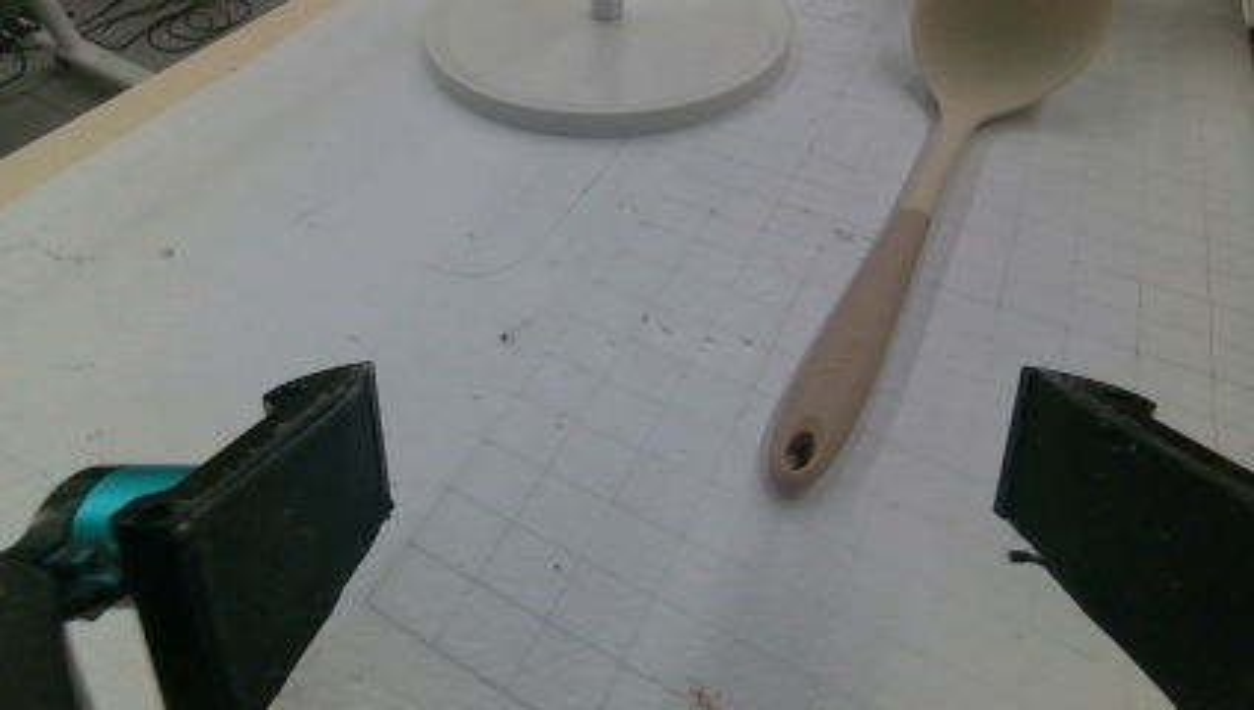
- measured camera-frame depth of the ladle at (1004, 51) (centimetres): 32
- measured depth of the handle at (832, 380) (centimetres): 21
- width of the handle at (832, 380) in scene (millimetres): 21
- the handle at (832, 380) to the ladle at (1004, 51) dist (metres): 0.23
